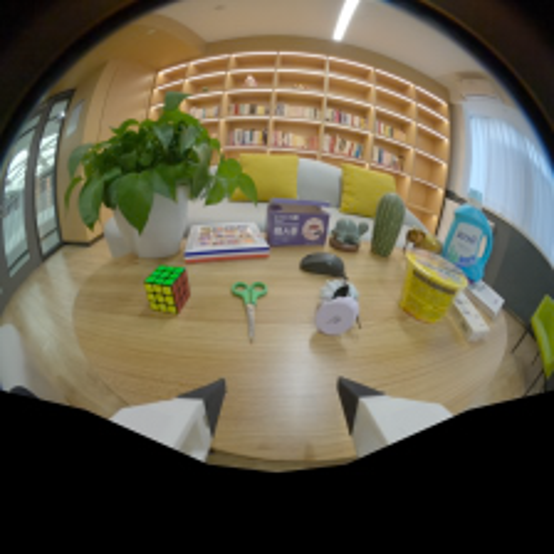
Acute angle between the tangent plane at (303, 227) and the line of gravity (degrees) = 0
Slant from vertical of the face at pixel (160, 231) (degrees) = 20
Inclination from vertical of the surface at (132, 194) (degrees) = 5
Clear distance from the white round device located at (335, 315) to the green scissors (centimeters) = 8.4
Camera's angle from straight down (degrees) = 59
